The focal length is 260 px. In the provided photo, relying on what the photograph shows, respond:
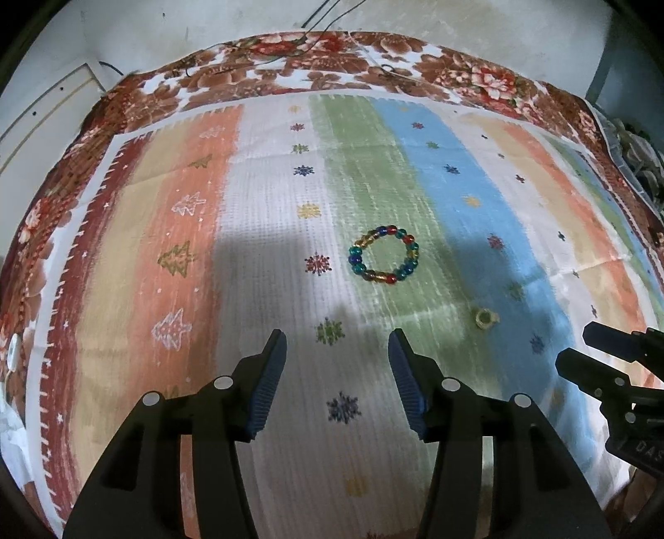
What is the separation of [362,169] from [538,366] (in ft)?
0.927

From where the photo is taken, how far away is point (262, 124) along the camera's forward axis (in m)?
0.325

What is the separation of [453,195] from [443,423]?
26.9cm

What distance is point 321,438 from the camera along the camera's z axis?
0.476 ft

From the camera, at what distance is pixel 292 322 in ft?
0.619

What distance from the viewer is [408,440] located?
5.71 inches

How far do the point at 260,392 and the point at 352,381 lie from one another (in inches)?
4.09

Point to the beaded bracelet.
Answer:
(384, 259)

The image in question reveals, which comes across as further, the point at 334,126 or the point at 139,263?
the point at 334,126

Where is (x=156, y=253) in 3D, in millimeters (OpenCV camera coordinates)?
(-181, -20, 210)

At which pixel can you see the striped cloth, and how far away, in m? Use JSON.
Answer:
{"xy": [266, 232], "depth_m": 0.227}

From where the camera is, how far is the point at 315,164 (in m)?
0.278

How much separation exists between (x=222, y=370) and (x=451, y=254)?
0.223 metres

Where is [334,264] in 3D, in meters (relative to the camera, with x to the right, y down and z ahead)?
(-0.002, -0.008, 0.215)

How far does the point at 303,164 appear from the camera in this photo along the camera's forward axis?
0.278 metres

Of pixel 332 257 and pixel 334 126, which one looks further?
pixel 334 126

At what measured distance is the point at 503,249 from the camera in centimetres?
23.4

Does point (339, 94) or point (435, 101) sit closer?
point (339, 94)

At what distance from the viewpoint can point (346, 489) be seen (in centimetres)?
12.5
